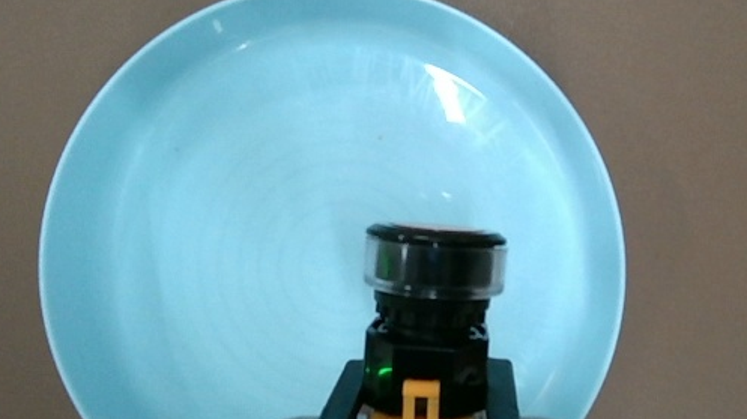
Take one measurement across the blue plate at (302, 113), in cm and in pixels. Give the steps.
True span ≈ 17.9 cm
Opposite edges: (41, 238), (613, 190)
Span in pixels = √((613 − 41)² + (238 − 190)²) = 574 px
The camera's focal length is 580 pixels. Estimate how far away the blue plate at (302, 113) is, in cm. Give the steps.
Distance = focal length × true span ÷ span in pixels = 580 × 17.9 ÷ 574 = 18.1 cm
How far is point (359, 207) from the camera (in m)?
0.20
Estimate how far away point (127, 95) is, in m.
0.18
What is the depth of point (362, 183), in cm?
19.7
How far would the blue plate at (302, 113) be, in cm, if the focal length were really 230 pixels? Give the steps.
Distance = focal length × true span ÷ span in pixels = 230 × 17.9 ÷ 574 = 7.2 cm
